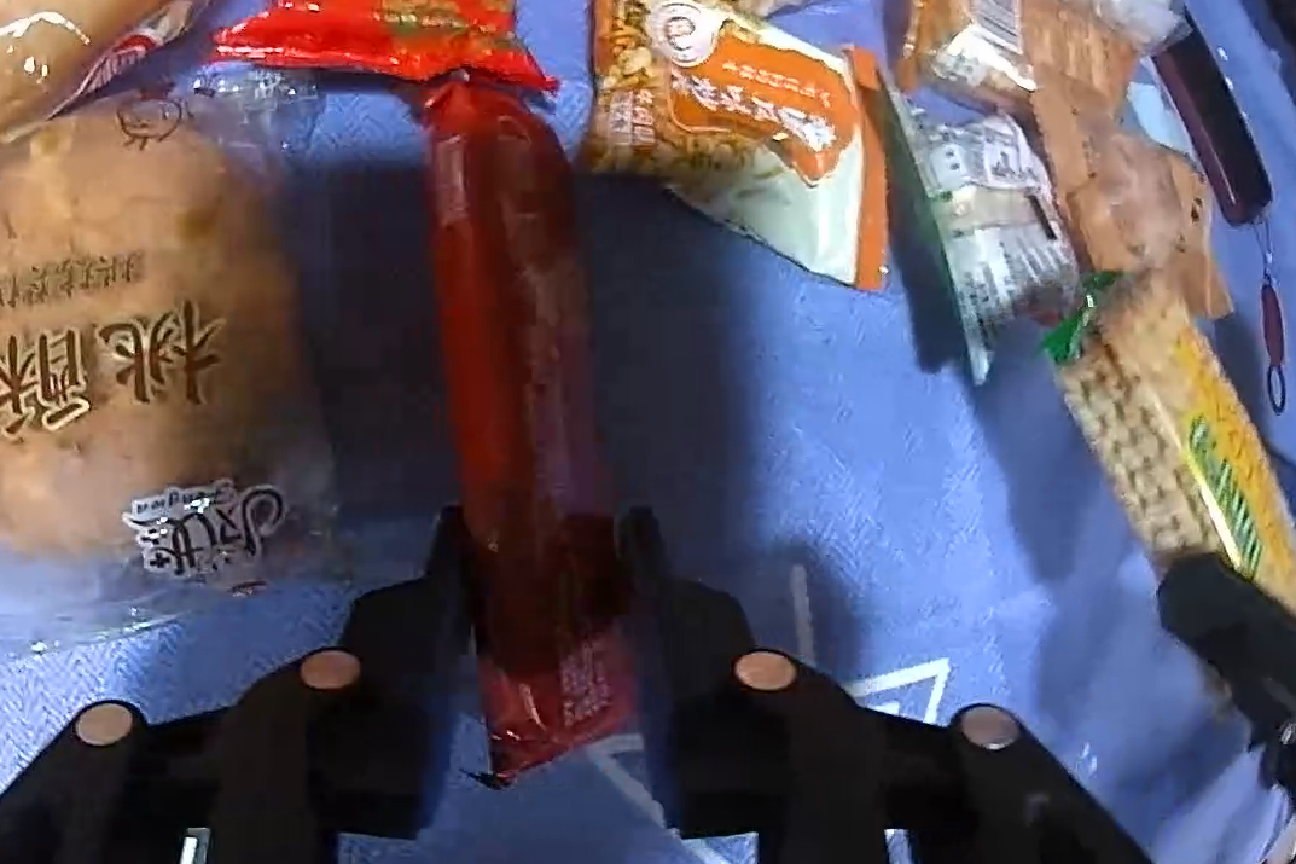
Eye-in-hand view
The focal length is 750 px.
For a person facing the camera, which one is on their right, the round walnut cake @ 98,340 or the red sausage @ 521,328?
the round walnut cake

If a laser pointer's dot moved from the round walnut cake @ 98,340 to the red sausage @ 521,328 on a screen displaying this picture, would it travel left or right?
right

